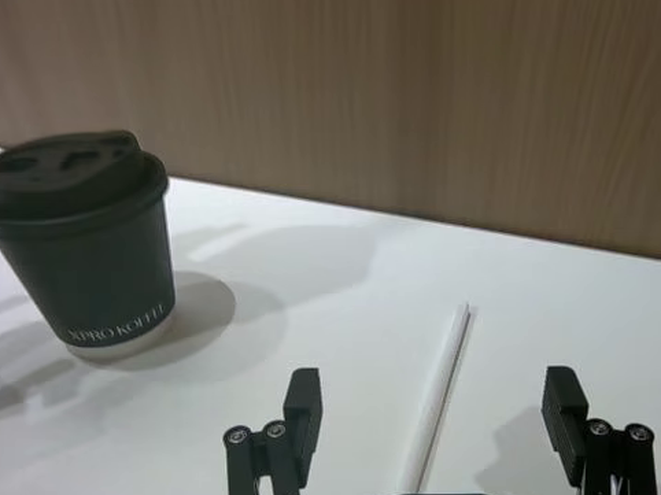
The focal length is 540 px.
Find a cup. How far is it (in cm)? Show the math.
Position in the image: (88, 263)
Edges: (23, 285), (167, 175)
Size in the image = sqrt((167 - 23)**2 + (285 - 175)**2) = 181 px
Real size ~ 9.1 cm
Distance = focal length * real size / size in the image = 540 * 9.1 / 181 = 27.1 cm
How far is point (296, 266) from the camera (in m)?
0.39
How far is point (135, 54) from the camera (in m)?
0.43
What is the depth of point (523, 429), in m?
0.28
